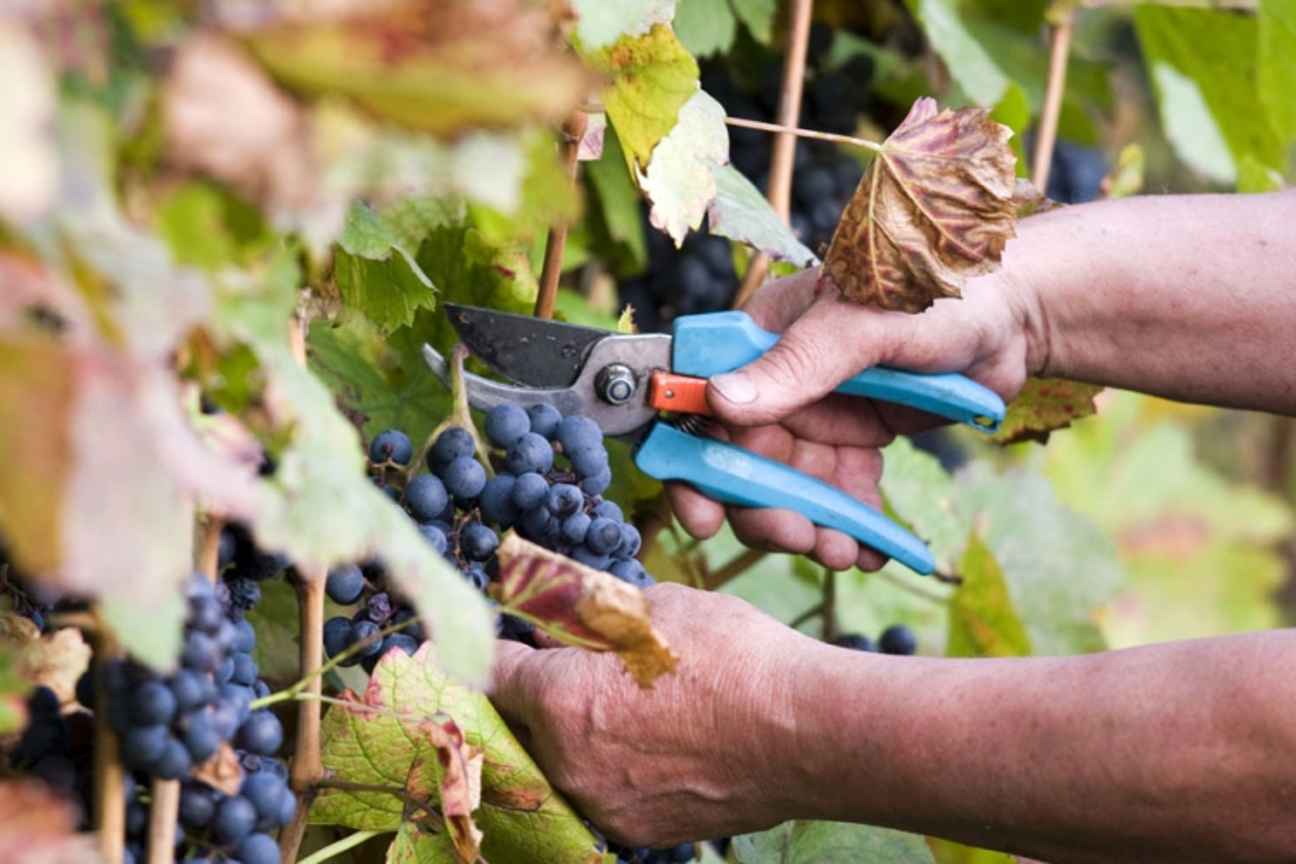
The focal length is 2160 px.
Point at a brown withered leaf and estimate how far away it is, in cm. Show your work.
Location: (927, 211)
Edge pixels: (863, 303), (992, 120)
Size in the image = sqrt((992 - 863)**2 + (303 - 120)**2) = 224 px
Actual size ~ 7.7 cm
Depth = focal length * actual size / size in the image = 2160 * 7.7 / 224 = 74.2 cm
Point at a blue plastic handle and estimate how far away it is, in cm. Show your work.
Location: (883, 384)
Edge pixels: (676, 336), (1001, 412)
Size in the image = sqrt((1001 - 676)**2 + (412 - 336)**2) = 334 px
Actual size ~ 12.2 cm
Depth = focal length * actual size / size in the image = 2160 * 12.2 / 334 = 78.9 cm
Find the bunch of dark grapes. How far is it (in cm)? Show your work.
Location: (481, 512)
Edge pixels: (325, 622), (605, 450)
Size in the image = sqrt((605 - 325)**2 + (622 - 450)**2) = 329 px
Actual size ~ 10.6 cm
Depth = focal length * actual size / size in the image = 2160 * 10.6 / 329 = 69.6 cm
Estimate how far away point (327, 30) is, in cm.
47.2
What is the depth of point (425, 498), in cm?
67.5
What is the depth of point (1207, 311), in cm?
87.2
